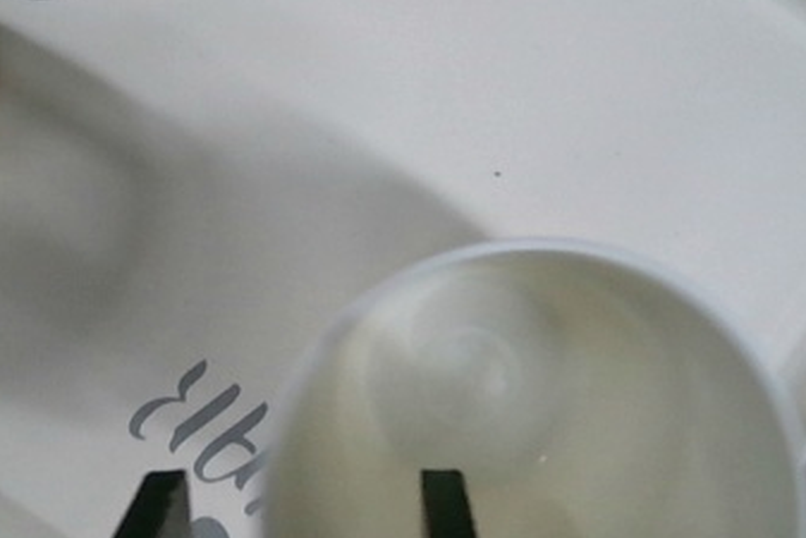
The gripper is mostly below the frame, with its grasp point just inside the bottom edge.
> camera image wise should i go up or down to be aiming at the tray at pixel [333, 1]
Up.
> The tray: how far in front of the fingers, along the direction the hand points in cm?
Approximately 5.7 centimeters.
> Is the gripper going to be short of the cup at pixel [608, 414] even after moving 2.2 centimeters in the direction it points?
Yes.
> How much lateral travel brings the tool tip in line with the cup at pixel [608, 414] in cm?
Right: 6.3 centimeters.
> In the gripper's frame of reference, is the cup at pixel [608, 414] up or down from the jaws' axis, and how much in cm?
Up: 0.6 centimeters.
